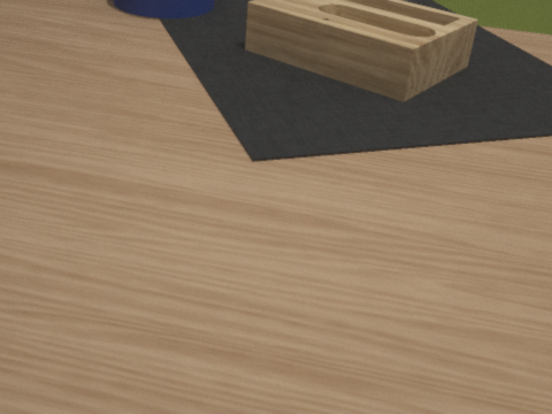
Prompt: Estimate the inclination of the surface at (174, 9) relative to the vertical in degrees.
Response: 0 degrees

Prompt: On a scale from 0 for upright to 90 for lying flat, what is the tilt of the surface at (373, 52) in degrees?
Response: 0 degrees

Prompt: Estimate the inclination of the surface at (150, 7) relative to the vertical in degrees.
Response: 0 degrees

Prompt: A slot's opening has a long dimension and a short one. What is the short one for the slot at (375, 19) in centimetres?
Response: 4 cm

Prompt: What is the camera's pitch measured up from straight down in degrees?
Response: 59 degrees

